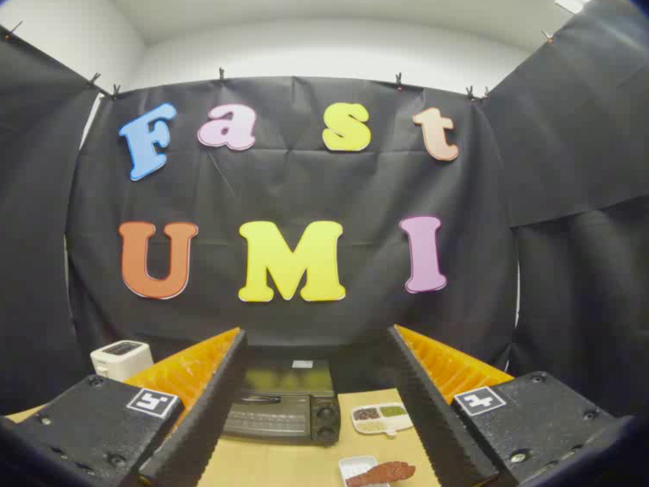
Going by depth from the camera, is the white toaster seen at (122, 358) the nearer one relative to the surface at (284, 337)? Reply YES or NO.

YES

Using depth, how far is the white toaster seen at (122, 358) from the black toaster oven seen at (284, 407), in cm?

The distance separating the white toaster seen at (122, 358) and the black toaster oven seen at (284, 407) is roughly 51.7cm.

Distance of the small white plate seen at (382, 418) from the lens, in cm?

The camera sees the small white plate seen at (382, 418) at a depth of 60.9cm.

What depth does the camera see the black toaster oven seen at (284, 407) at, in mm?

The black toaster oven seen at (284, 407) lies at roughly 469mm from the camera.

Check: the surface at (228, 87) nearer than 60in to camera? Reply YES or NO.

YES

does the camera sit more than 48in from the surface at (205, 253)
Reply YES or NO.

NO

